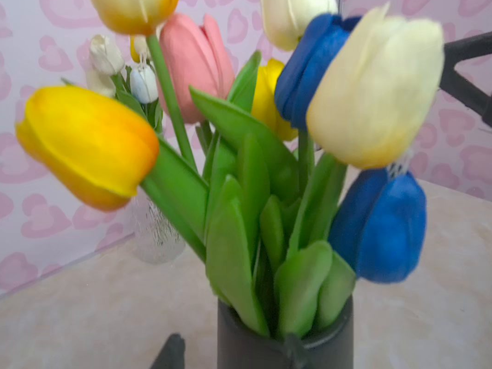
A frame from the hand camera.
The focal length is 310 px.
During a right-to-left gripper sweep in the camera's view, is the black vase reached before or after the gripper's present spot?
Options: after | before
Answer: before
Rotating the image by a half turn, which half holds the black vase, right or left?
Options: right | left
Answer: left
